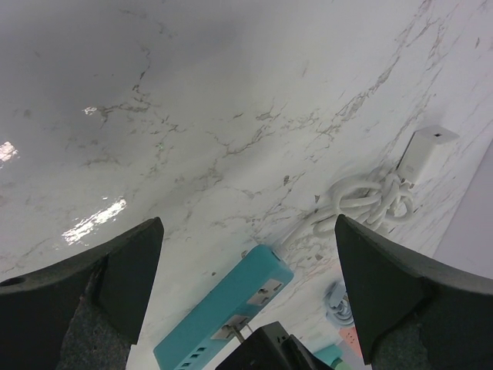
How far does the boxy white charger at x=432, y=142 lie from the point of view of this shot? Depth: 32.8 cm.
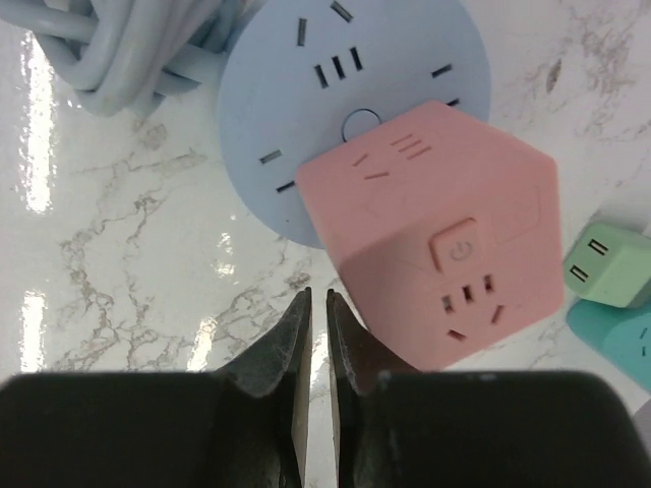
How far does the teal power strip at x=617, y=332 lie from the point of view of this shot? Depth: 23.6 cm.
